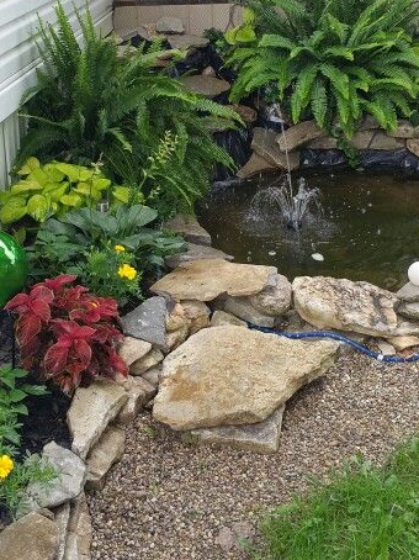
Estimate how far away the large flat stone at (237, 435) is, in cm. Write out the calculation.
Opposite edges: (190, 435), (285, 409)
Actual size ≈ 31.4 cm
Size in pixels = √((285 - 190)² + (435 - 409)²) = 98 px
Focal length ≈ 860 px
Distance = focal length × actual size / size in pixels = 860 × 31.4 / 98 = 275.6 cm
